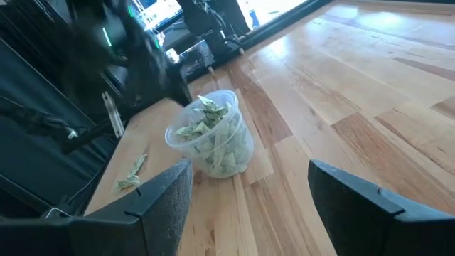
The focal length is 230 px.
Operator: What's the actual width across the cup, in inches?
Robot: Probably around 3.5 inches.
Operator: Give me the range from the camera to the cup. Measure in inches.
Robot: It's 10.2 inches away.
